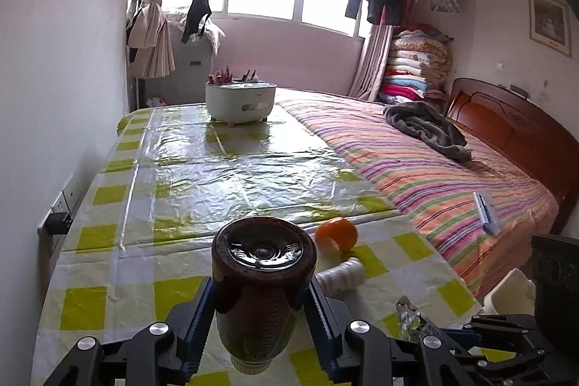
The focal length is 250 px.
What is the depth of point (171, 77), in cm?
165.0
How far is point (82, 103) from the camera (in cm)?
64.0
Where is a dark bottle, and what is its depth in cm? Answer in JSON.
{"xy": [262, 257], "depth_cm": 9.4}
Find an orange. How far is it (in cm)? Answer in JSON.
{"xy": [339, 229], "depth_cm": 30.2}
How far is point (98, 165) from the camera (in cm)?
84.5
